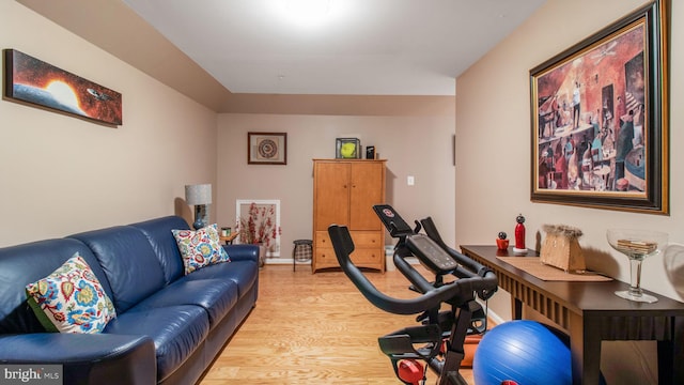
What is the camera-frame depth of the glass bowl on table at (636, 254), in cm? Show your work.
Opposite edges: (636, 229), (636, 302)
Real size parallel to the image plane ≈ 30.2 cm
Apparent size = 302 - 229 = 73 px
Focal length ≈ 290 px
Distance = focal length * real size / apparent size = 290 * 30.2 / 73 = 120.0 cm
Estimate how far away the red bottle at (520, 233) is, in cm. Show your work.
Opposite edges: (520, 213), (520, 252)
Real size parallel to the image plane ≈ 27.1 cm
Apparent size = 252 - 213 = 39 px
Distance = focal length * real size / apparent size = 290 * 27.1 / 39 = 201.5 cm
